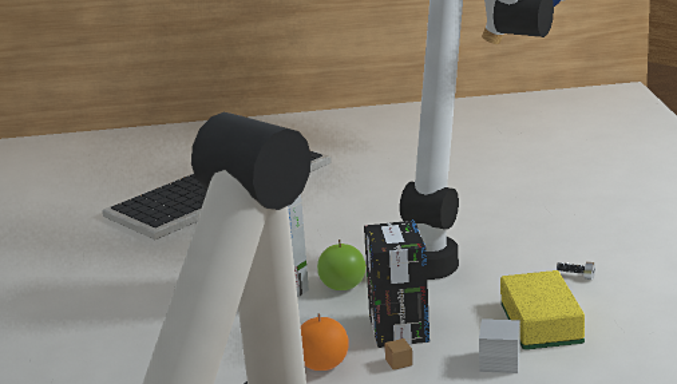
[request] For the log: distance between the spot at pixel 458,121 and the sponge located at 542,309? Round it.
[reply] It's about 0.7 m.
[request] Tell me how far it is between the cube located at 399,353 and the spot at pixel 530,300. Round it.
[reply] I get 0.2 m.
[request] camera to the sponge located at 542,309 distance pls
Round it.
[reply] The depth is 1.4 m.
